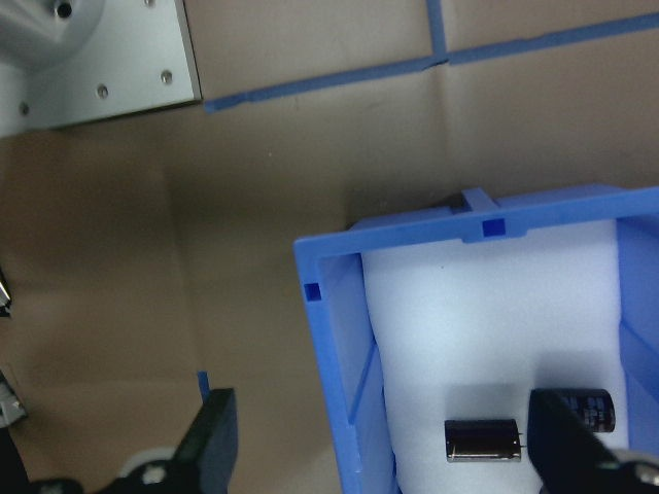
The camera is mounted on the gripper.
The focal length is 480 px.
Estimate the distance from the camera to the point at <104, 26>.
approx. 367 mm
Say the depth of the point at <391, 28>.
approx. 348 mm
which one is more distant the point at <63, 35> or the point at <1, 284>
the point at <1, 284>
